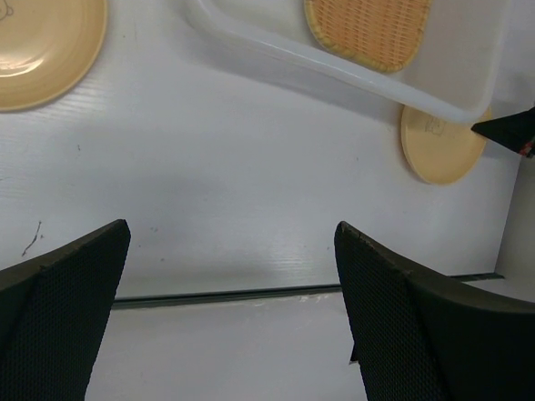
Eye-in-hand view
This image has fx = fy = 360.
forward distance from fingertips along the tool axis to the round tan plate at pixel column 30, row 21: 25 cm
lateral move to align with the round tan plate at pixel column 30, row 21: 20 cm left
